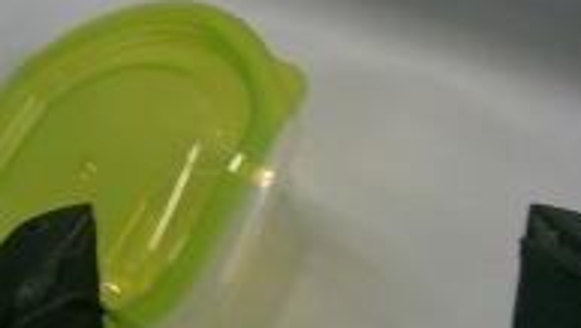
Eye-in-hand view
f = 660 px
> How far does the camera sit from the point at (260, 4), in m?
0.265 m
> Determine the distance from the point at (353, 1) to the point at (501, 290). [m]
0.123 m
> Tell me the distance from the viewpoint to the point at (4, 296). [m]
0.072 m
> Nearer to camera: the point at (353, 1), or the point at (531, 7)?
the point at (531, 7)
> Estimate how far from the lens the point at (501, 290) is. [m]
0.165 m
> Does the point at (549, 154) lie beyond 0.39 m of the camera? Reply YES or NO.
NO
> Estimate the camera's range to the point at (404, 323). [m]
0.171 m
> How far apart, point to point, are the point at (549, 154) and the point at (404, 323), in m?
0.060 m
